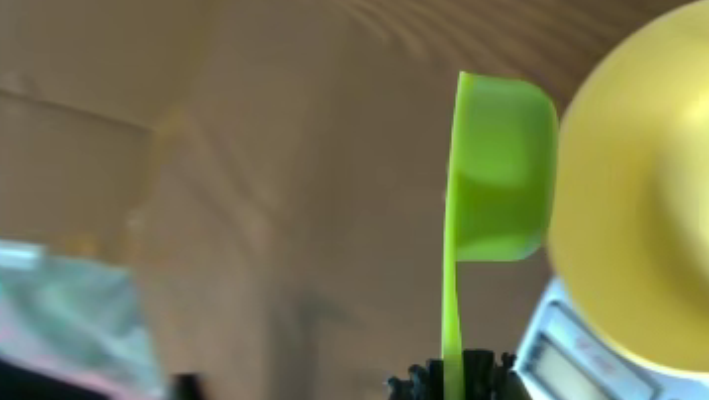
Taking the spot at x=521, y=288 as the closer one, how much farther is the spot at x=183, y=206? Around 47.0 cm.
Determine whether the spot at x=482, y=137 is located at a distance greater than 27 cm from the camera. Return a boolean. False
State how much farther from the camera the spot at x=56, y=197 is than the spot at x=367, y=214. Around 45.0 cm.
